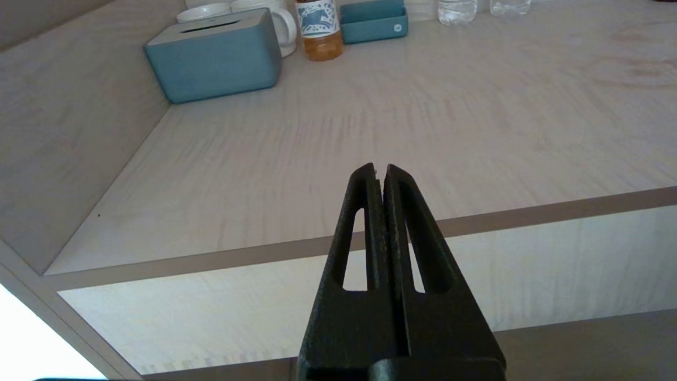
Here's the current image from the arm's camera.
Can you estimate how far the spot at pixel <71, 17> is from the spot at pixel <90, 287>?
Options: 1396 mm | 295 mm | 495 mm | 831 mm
295 mm

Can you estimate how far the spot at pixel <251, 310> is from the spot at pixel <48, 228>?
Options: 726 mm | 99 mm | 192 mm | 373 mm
192 mm

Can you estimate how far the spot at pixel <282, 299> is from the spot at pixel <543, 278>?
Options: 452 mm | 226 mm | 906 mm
226 mm

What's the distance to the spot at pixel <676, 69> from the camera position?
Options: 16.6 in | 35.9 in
16.6 in

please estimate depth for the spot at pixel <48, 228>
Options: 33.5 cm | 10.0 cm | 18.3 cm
33.5 cm

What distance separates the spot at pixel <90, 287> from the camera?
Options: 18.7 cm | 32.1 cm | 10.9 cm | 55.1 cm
32.1 cm

